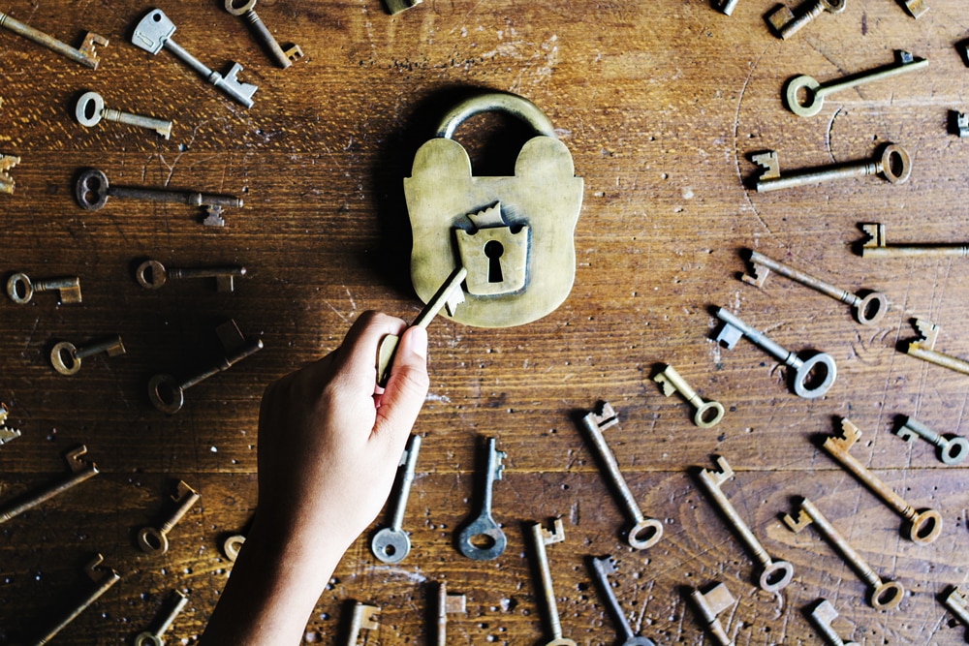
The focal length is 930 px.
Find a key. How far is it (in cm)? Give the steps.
Position in the image: (103, 190)
Opposite edges: (76, 186), (240, 205)
Size in pixels = √((240 - 76)² + (205 - 186)²) = 165 px
Physical size ≈ 10.1 cm
Distance from the camera = focal length × physical size / size in pixels = 930 × 10.1 / 165 = 56.9 cm
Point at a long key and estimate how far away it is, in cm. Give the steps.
Position in the image: (834, 170)
Opposite edges: (757, 180), (910, 163)
Size in pixels = √((910 - 757)² + (180 - 163)²) = 154 px
Physical size ≈ 9.4 cm
Distance from the camera = focal length × physical size / size in pixels = 930 × 9.4 / 154 = 56.8 cm
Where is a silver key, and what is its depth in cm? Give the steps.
Position in the image: (615, 477)
Opposite edges: (592, 412), (648, 545)
Size in pixels = √((648 - 592)² + (545 - 412)²) = 144 px
Physical size ≈ 9.1 cm
Distance from the camera = focal length × physical size / size in pixels = 930 × 9.1 / 144 = 58.8 cm
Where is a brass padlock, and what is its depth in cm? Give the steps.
Position in the image: (495, 220)
Opposite edges: (484, 94), (505, 326)
Size in pixels = √((505 - 484)² + (326 - 94)²) = 233 px
Physical size ≈ 13.7 cm
Distance from the camera = focal length × physical size / size in pixels = 930 × 13.7 / 233 = 54.7 cm
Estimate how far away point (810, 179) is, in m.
0.568
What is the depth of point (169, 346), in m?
0.579
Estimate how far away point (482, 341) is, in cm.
57.9
